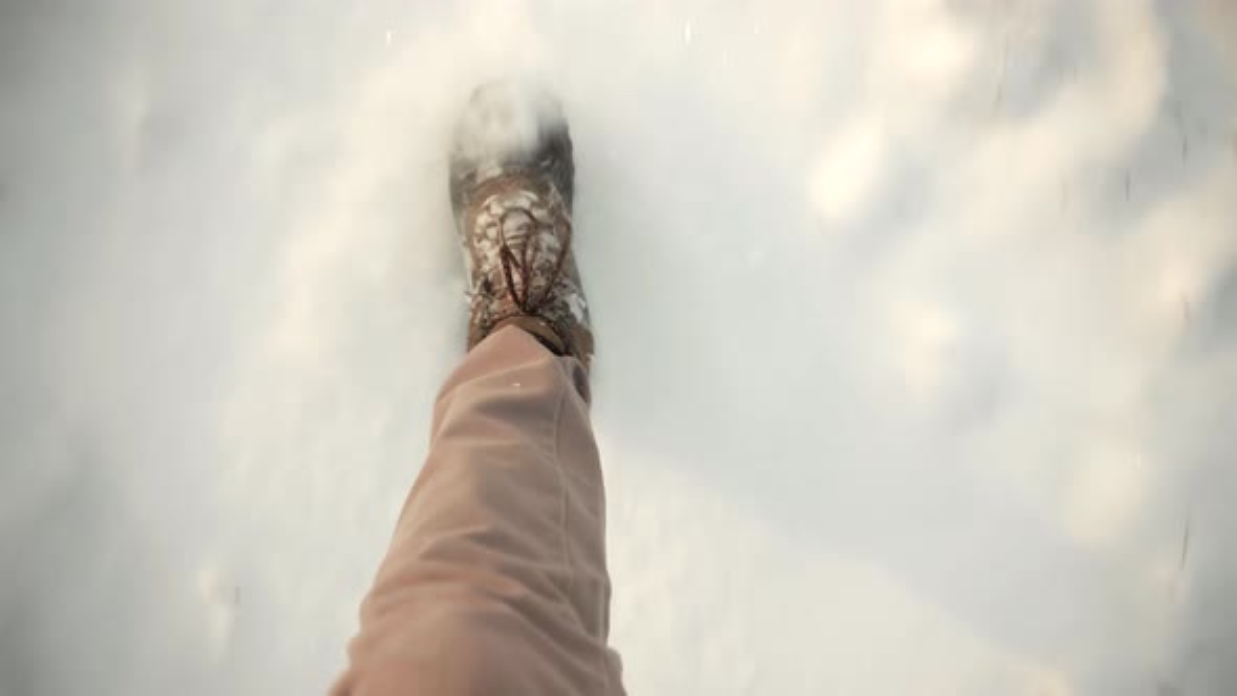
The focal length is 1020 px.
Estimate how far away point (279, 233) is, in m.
0.84
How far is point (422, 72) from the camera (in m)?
0.86
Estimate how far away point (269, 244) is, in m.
0.84
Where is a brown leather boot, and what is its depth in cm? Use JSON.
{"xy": [518, 219], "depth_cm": 83.2}
